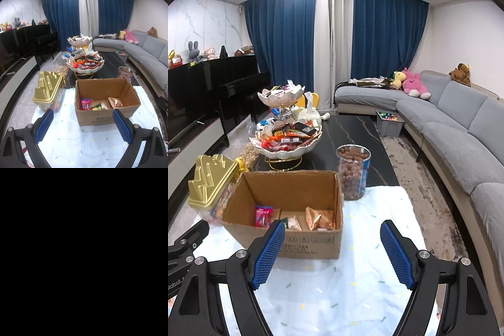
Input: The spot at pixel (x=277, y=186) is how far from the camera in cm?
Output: 36.9
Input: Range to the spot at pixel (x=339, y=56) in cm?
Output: 207.5
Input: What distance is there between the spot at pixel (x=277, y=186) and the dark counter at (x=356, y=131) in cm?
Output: 61.3
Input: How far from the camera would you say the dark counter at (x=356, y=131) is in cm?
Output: 86.9
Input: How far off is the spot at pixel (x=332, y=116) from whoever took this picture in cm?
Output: 104.9
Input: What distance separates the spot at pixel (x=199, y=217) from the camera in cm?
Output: 37.6
